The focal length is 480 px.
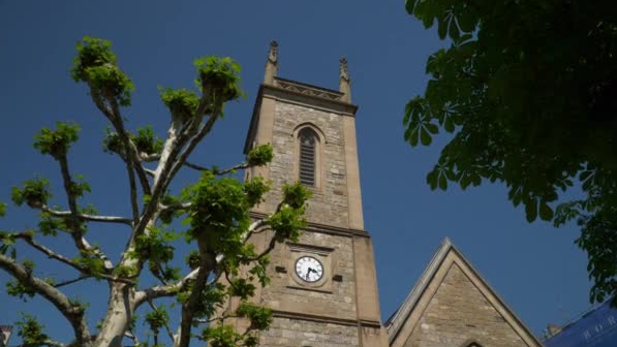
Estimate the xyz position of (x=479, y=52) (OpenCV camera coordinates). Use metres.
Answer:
(1.42, -1.01, 4.03)

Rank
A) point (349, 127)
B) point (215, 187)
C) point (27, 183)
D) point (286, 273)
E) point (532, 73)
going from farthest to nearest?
point (349, 127) → point (286, 273) → point (27, 183) → point (215, 187) → point (532, 73)

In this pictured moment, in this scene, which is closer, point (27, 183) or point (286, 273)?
point (27, 183)

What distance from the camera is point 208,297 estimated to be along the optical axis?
30.1 ft

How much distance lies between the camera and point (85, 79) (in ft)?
28.9

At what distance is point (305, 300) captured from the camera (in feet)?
49.5

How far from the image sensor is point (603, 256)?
7054mm

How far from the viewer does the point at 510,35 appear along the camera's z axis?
3518 millimetres

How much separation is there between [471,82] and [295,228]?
210 inches

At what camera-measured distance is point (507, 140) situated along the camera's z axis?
14.6ft

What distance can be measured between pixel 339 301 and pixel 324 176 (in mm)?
5563

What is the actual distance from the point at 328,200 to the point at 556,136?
15.1 metres

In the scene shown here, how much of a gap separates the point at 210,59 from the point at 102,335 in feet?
16.7

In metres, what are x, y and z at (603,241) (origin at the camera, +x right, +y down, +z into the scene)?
(4.25, 0.98, 7.00)

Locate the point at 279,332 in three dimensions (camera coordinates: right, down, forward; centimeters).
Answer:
(-84, 461, 1407)

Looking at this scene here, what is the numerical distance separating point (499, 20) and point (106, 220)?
736 centimetres

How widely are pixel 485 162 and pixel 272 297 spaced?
11193 millimetres

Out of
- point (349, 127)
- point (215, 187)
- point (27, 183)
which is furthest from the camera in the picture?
point (349, 127)

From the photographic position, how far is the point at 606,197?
4.01 m

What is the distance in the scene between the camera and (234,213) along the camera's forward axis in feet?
22.4

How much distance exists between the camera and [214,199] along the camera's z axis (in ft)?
21.9

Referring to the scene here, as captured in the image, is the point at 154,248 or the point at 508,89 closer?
the point at 508,89

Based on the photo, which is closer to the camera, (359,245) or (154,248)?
(154,248)
